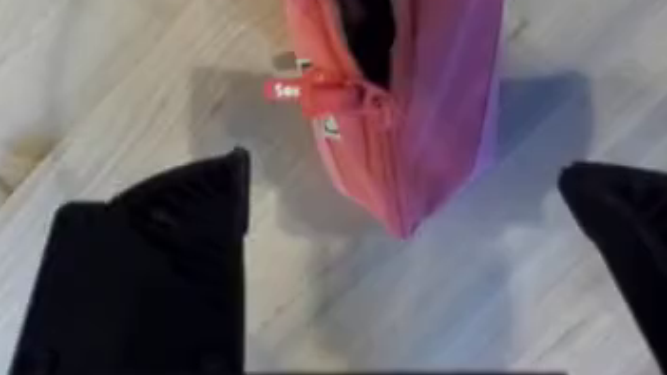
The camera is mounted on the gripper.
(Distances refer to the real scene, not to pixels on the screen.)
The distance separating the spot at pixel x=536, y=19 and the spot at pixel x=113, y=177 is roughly 21.8cm.
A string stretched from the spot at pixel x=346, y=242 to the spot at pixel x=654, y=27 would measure 17.6cm.
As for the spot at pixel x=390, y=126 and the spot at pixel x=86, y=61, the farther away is the spot at pixel x=86, y=61.
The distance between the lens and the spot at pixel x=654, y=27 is 33.9cm.
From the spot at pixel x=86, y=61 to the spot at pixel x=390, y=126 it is 16.3cm.
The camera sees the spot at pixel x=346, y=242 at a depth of 35.3cm.
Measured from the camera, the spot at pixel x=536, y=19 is 33.4cm away.
